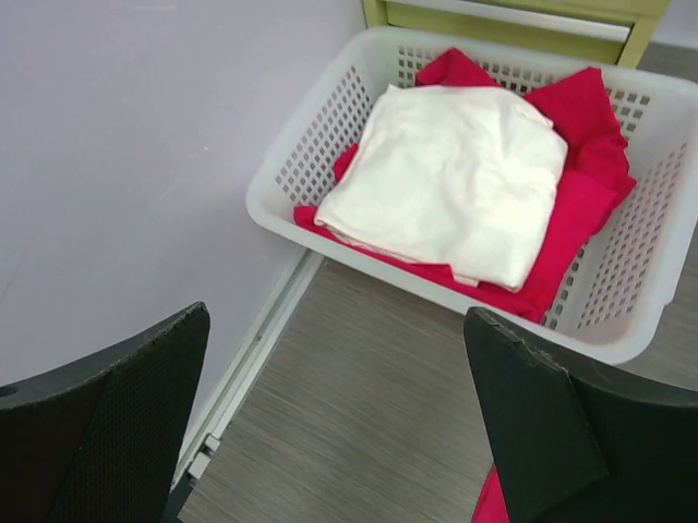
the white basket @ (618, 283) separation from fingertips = 289 millimetres
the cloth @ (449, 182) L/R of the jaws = Right
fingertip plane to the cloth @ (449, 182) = 240 millimetres
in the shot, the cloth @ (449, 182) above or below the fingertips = Above
